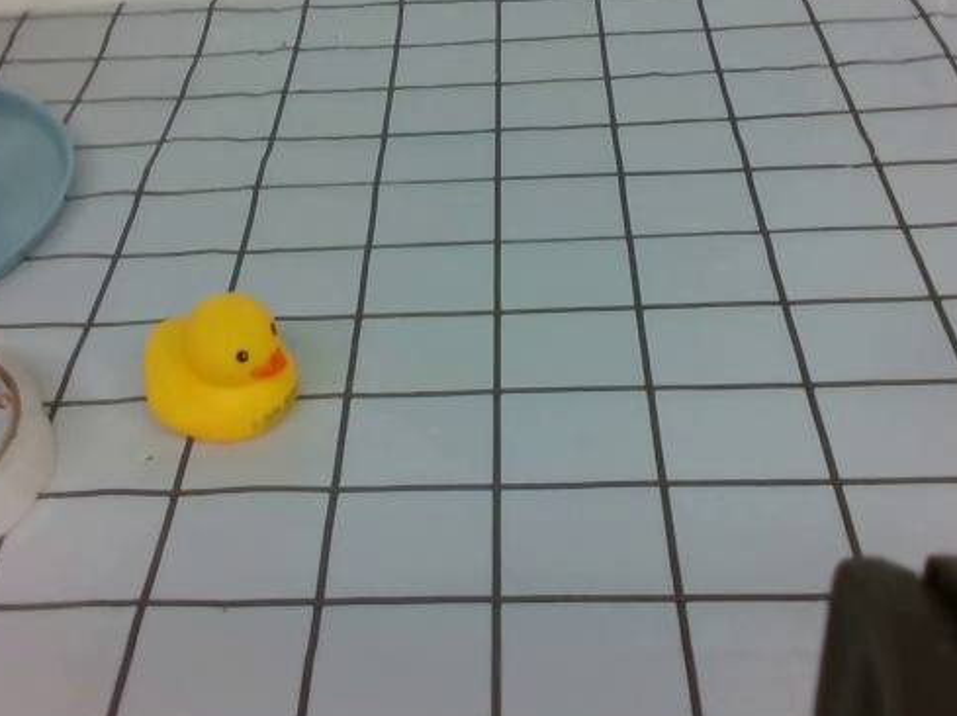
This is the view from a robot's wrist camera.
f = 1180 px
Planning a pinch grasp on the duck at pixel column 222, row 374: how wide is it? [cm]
Maybe 4.3 centimeters.
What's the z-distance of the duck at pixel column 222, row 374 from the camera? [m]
It's about 0.328 meters away.
